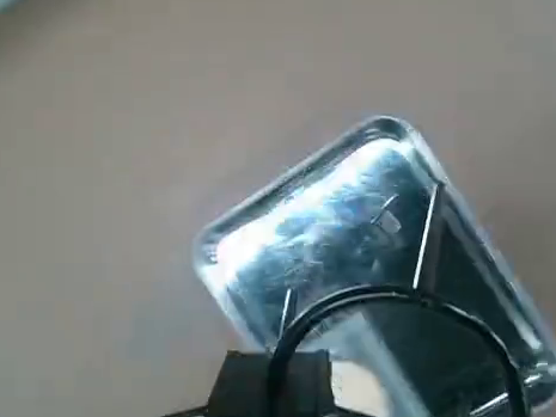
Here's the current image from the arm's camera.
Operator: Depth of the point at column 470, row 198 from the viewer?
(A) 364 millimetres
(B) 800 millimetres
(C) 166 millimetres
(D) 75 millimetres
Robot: (A)
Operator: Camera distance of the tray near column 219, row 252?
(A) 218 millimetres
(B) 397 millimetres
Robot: (B)
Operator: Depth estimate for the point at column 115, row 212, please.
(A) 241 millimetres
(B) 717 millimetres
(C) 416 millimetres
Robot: (C)
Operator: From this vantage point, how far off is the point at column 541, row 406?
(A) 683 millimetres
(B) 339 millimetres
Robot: (B)
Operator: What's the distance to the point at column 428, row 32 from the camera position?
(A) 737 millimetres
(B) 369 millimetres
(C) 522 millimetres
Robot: (B)
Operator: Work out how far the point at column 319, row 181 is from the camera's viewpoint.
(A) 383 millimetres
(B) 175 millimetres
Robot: (A)
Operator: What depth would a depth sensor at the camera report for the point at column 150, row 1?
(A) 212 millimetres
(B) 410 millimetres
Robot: (B)
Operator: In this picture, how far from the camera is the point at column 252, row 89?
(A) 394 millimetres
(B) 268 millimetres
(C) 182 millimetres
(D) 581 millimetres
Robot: (A)
